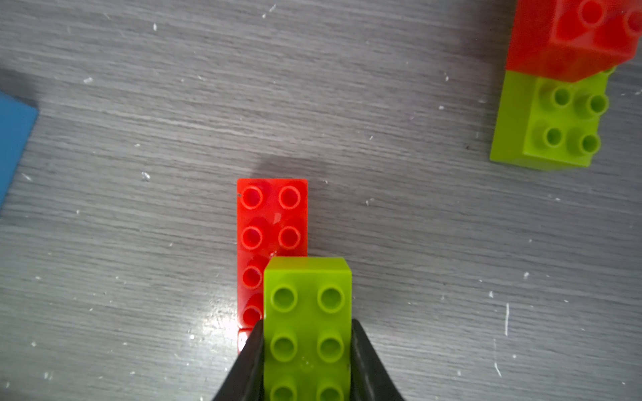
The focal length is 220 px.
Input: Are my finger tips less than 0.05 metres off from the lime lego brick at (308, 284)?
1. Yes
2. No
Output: 1
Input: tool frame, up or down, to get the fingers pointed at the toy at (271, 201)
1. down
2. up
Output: 2
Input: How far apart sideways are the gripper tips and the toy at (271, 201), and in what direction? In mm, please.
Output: Left: 18 millimetres.
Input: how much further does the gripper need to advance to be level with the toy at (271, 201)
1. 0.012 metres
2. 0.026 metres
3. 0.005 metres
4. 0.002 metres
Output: 2
